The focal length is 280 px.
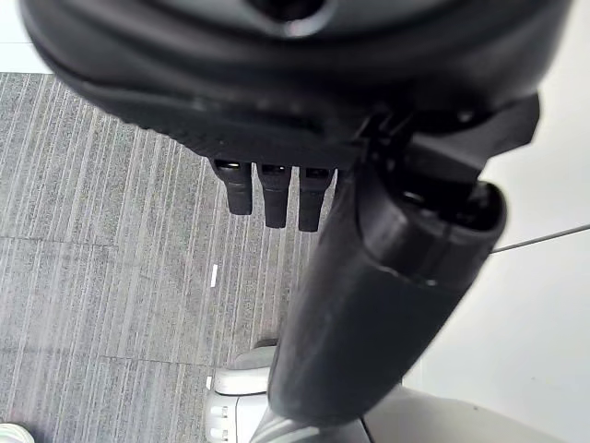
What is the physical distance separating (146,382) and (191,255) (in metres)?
0.268

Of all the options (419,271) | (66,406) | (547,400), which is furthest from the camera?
(66,406)

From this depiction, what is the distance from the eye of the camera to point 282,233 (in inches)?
25.10

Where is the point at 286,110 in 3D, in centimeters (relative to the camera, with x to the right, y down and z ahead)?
(-0.4, -2.2, 5.1)

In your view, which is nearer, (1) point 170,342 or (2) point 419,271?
(2) point 419,271

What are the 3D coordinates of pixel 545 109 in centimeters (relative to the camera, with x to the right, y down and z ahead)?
(20.7, -10.8, 23.9)

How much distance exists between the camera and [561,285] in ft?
0.710

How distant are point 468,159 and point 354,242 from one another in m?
0.026

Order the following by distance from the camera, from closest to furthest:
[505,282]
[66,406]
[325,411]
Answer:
1. [325,411]
2. [505,282]
3. [66,406]

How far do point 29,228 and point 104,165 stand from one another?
0.218 meters

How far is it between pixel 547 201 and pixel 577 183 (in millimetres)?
31

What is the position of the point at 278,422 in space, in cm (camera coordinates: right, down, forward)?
(-0.9, 6.3, 9.4)

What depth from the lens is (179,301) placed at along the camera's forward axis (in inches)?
23.72

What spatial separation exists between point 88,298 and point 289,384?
716 millimetres

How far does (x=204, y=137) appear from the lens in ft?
0.219

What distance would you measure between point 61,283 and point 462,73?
2.665 ft

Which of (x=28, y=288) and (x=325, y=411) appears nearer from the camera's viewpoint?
(x=325, y=411)

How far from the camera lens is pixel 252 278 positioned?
2.011 ft

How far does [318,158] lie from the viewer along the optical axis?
2.81 inches

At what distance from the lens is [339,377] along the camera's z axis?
0.213 ft

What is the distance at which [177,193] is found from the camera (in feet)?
2.171

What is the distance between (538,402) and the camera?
231 millimetres
